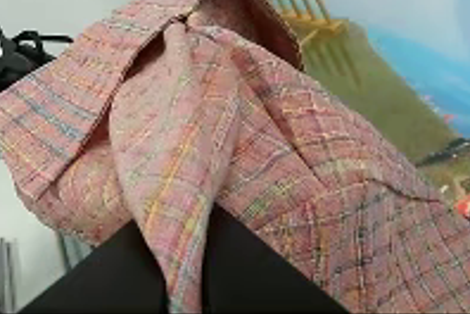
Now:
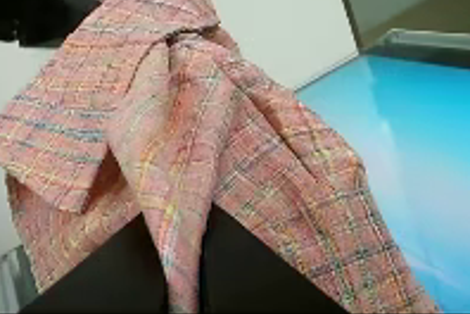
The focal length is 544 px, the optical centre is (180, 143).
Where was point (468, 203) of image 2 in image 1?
out of view
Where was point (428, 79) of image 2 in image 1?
out of view
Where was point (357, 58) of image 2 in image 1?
out of view
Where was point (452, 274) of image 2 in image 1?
out of view
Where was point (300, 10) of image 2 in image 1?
out of view
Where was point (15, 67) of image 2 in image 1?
out of view
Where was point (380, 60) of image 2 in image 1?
out of view
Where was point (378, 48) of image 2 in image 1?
out of view
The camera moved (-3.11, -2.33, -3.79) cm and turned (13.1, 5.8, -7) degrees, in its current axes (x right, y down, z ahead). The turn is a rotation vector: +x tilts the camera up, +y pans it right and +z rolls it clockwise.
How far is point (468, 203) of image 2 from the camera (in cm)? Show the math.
Same point in image 1: out of view, so can't triangulate
Depth by eye ~ 69.5 cm
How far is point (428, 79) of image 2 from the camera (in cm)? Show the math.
Same point in image 1: out of view, so can't triangulate
Depth by eye ~ 107.6 cm
